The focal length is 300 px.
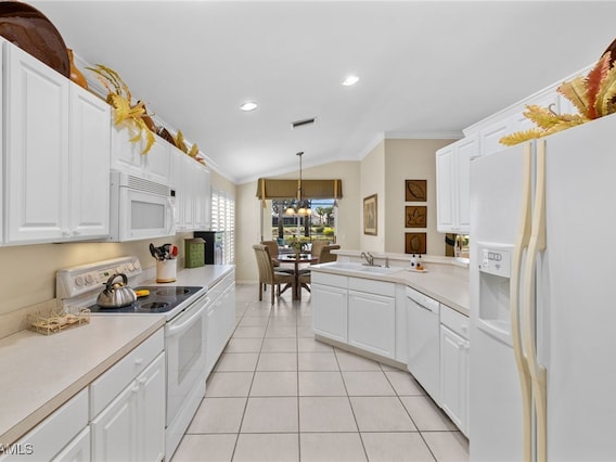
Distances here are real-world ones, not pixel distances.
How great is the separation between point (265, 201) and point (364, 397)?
5.22m

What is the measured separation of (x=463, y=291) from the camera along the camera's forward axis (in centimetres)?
229

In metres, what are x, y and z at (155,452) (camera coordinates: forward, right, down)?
(1.55, -0.80, 1.17)

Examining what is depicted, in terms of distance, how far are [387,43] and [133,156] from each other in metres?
2.09

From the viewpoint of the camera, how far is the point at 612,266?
833mm

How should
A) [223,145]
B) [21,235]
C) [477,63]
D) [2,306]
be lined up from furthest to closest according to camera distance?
1. [223,145]
2. [477,63]
3. [2,306]
4. [21,235]

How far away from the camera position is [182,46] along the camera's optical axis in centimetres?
196

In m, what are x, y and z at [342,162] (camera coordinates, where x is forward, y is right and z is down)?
(6.78, 0.78, -1.58)

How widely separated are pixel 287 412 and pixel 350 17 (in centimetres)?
283

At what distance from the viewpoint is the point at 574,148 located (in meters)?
0.94

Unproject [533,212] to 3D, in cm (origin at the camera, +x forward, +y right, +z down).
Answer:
(108, 82, -7)

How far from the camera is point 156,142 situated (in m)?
2.36

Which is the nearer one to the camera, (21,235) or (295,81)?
(21,235)

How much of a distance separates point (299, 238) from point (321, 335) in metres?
3.57

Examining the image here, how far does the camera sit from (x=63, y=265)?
180 cm

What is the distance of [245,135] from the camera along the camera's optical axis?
4.06m

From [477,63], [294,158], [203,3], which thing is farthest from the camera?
[294,158]

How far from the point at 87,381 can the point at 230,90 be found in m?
2.47

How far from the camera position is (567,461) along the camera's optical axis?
96 centimetres

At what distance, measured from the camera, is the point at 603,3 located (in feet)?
5.84

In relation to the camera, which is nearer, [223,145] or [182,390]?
[182,390]

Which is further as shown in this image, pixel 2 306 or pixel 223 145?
pixel 223 145

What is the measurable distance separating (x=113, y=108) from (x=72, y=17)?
0.46 m
